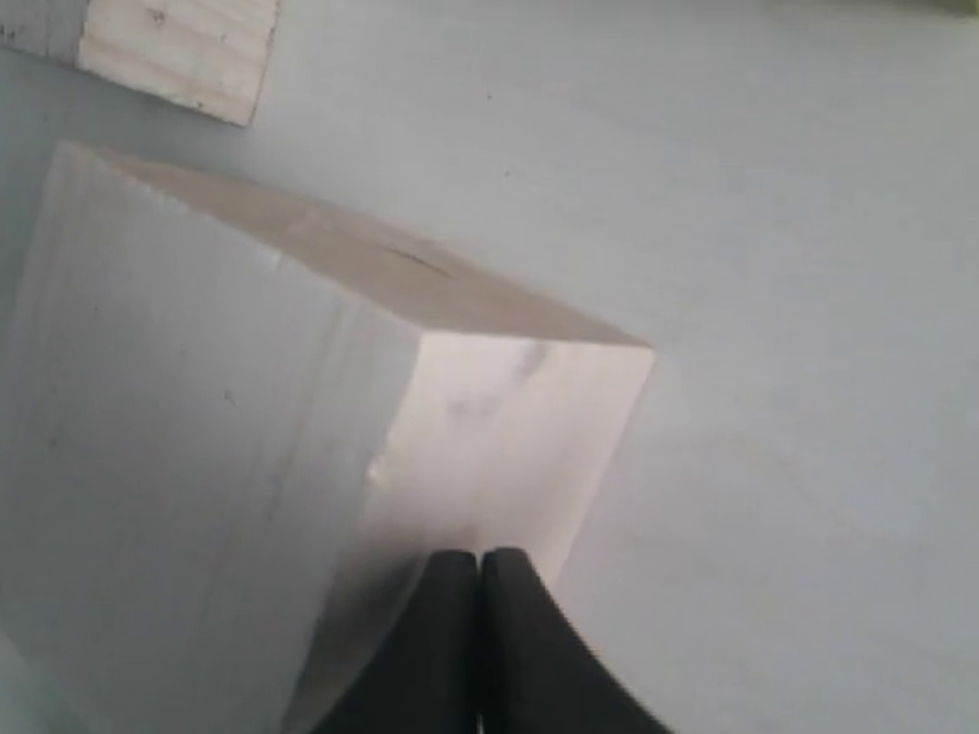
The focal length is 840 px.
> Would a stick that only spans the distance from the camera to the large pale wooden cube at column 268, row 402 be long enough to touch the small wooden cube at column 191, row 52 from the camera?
no
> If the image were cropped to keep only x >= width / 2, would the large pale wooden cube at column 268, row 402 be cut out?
yes
